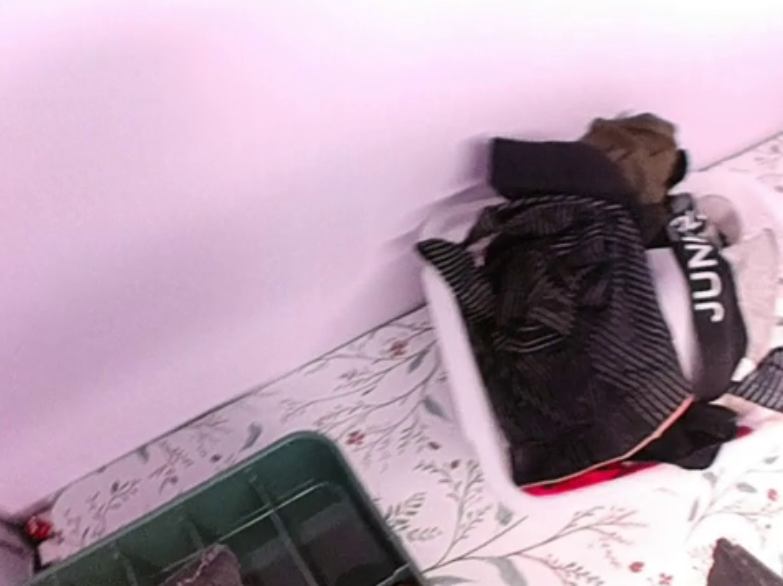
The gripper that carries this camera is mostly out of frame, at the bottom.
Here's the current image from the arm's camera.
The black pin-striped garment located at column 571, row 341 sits 29 centimetres from the gripper's fingertips.
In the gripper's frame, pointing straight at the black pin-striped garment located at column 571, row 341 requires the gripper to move down.
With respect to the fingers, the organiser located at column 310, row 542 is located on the left.
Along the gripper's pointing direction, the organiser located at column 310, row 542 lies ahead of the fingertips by 21 centimetres.
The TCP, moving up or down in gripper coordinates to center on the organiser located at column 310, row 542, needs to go 25 centimetres down.
